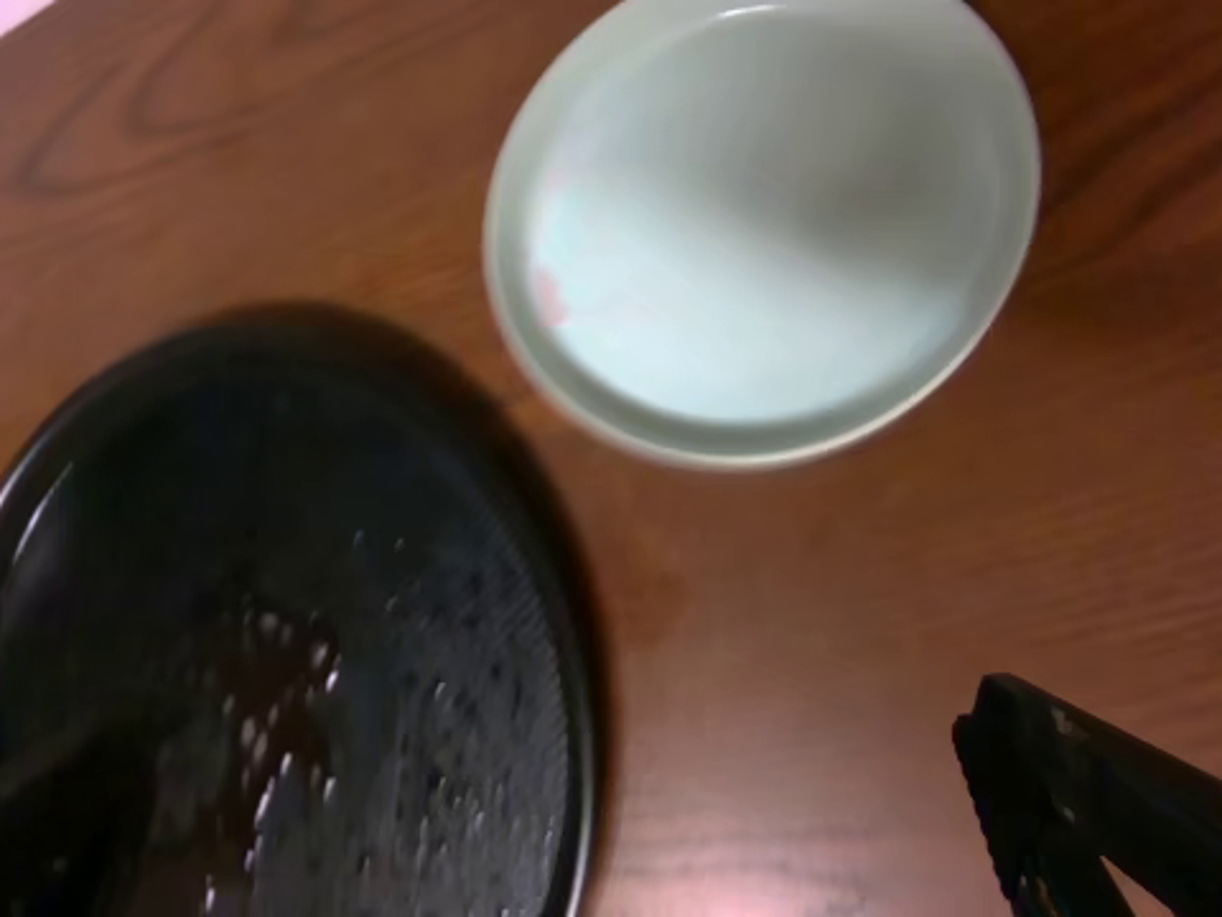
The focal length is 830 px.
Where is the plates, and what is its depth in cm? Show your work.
Location: (772, 207)
Edges: (484, 234), (1032, 234)
Span in the image = 1032 - 484 = 548 px
Physical span ~ 18.6 cm
Depth = focal length * physical span / span in the image = 830 * 18.6 / 548 = 28.2 cm
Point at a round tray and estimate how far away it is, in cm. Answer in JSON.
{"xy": [490, 587], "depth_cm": 33.2}
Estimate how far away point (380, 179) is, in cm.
38.2
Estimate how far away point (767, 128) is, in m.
0.305
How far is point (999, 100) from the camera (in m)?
0.261
